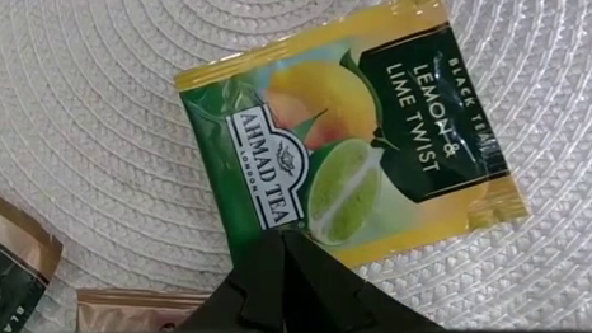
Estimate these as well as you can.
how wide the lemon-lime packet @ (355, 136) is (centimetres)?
7.1
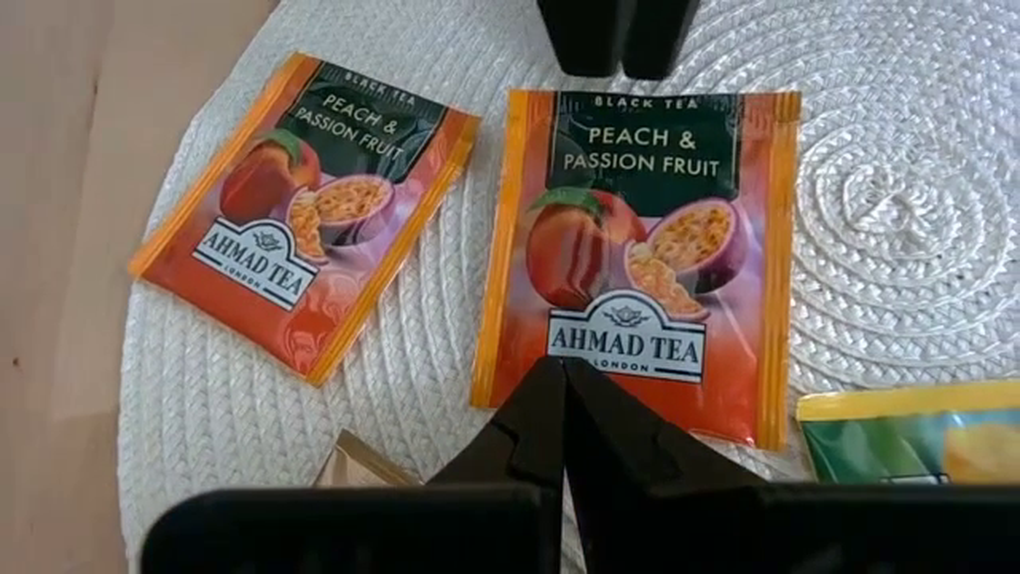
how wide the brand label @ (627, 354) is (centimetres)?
1.7
